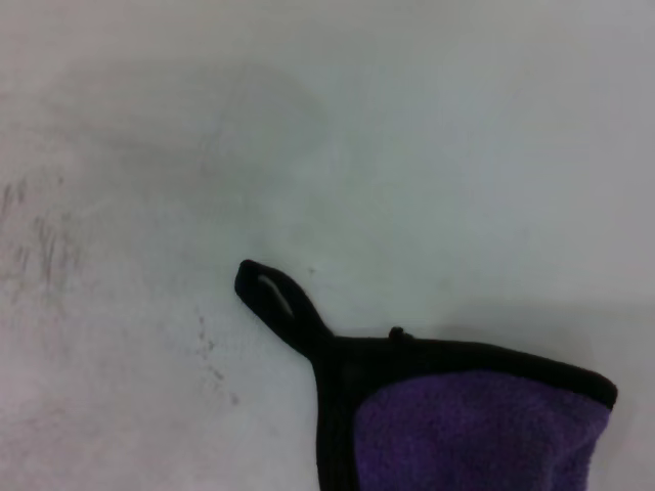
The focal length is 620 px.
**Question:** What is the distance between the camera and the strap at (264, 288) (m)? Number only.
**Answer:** 0.24

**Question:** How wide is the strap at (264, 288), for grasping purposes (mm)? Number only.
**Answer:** 19

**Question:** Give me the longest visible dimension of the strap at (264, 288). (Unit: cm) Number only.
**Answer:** 5

